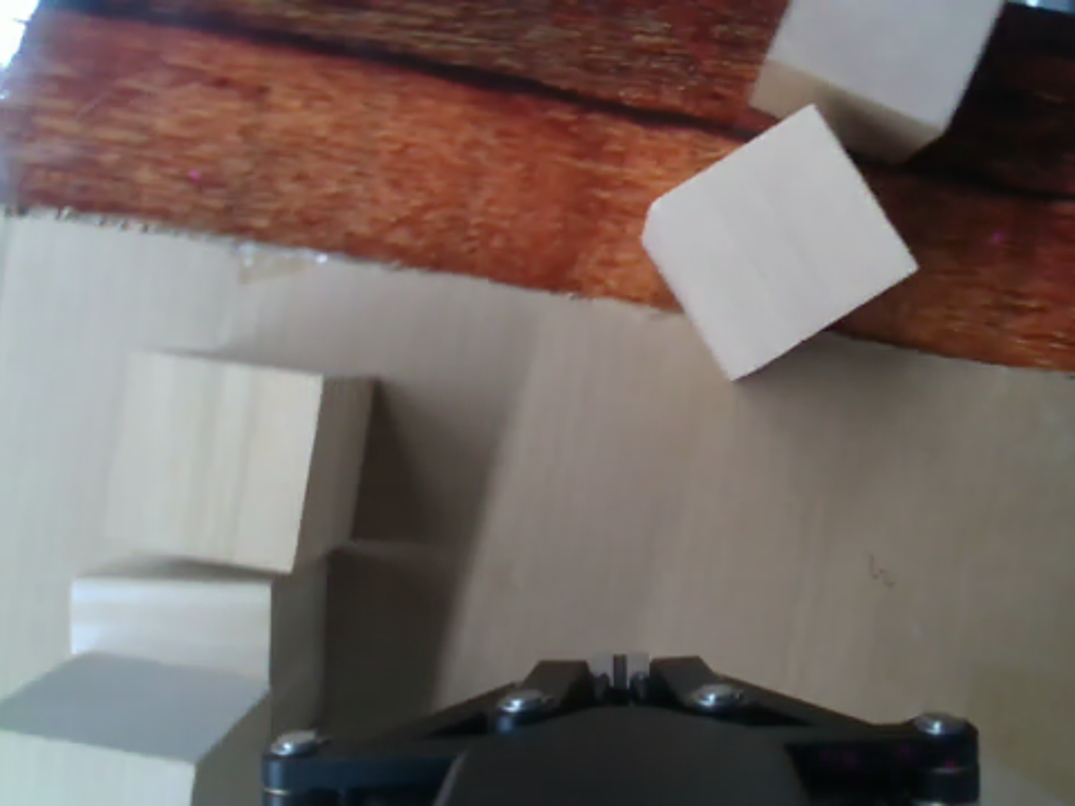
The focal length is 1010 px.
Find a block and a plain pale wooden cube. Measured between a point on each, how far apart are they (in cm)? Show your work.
Block: at (131, 730), depth ≈ 26.0 cm
Plain pale wooden cube: at (773, 245), depth ≈ 30.8 cm
Difference across the image ≈ 21.6 cm
Depth difference = 30.8 - 26.0 = 4.8 cm
Straight-line distance = √(difference across the image² + depth difference²) = √(21.6² + 4.8²) = 22.1 cm
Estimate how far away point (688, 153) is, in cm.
36.8
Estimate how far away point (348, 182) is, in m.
0.367
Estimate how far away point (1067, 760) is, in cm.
37.2
